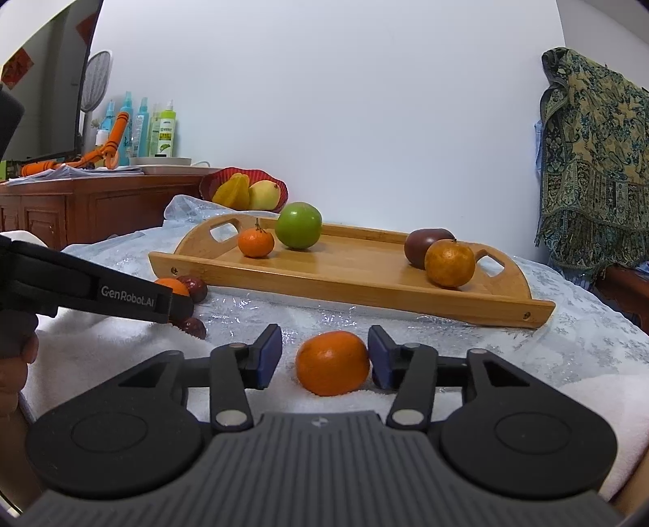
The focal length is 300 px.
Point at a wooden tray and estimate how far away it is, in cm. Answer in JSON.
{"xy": [352, 266], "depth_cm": 33.7}
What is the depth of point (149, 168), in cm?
56.8
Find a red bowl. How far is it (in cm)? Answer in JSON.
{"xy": [208, 185], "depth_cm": 69.4}
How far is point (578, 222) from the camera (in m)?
0.542
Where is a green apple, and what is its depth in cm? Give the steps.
Position in the image: (298, 227)
Edge pixels: (289, 247), (309, 204)
Span in the image = sqrt((309 - 289)^2 + (247 - 204)^2) = 47 px
Physical span ≈ 5.8 cm
Distance from the camera = focal length * physical span / span in the image = 300 * 5.8 / 47 = 37.0 cm
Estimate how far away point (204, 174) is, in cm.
72.0
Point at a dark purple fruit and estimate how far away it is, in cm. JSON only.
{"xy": [417, 242], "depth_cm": 33.9}
